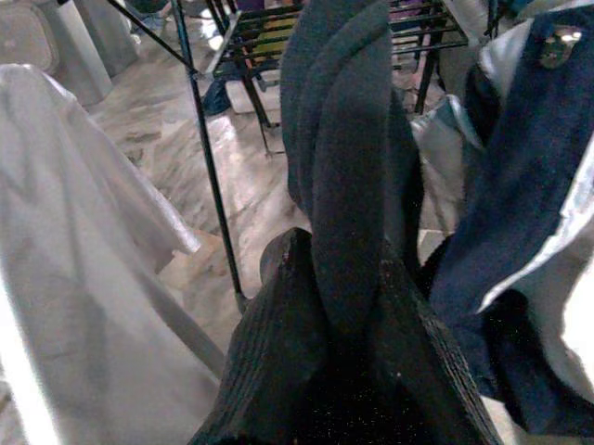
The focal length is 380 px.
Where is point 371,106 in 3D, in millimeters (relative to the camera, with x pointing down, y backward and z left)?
(-18, -59, -12)

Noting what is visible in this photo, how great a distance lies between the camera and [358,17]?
0.062 meters

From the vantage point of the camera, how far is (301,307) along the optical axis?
6.1 centimetres

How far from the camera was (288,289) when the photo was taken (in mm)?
63

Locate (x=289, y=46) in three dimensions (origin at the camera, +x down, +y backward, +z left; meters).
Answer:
(-0.034, -0.074, 0.001)

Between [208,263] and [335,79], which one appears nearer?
[335,79]

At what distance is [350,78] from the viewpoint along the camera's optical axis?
60mm

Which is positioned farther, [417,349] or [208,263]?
[208,263]

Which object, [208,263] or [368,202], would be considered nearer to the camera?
[368,202]

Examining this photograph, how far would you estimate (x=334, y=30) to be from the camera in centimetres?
6.5

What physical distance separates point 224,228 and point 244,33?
0.425 meters

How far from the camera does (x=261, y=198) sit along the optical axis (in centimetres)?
120.7

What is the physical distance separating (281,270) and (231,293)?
0.934 meters

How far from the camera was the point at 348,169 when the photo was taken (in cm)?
5.9

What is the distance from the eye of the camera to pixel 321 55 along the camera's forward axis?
0.063m

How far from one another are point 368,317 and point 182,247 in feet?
1.638

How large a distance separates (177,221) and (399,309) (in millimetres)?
500

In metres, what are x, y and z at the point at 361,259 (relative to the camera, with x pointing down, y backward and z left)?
(0.007, -0.061, -0.011)

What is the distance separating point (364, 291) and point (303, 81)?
0.039 metres

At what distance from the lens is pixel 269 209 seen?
1168 millimetres
